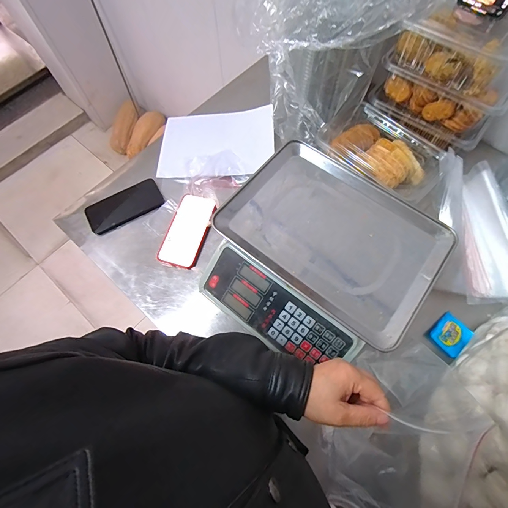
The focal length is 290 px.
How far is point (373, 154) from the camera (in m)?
0.582
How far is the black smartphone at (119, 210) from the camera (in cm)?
64.1
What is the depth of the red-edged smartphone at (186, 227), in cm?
60.4
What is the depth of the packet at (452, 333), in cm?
52.8
